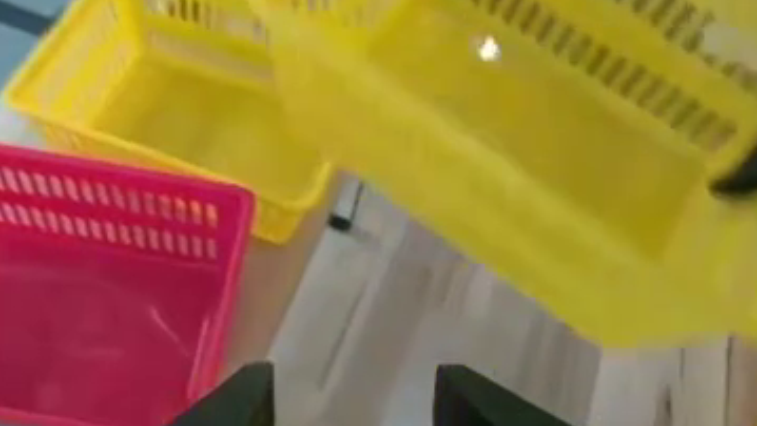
The sideways and vertical offset from the gripper's axis to the raised basket at [576, 125] is 9.7 centimetres right and 2.0 centimetres up.
The raised basket at [576, 125] lies ahead of the gripper tips, along the gripper axis, by 17.9 centimetres.
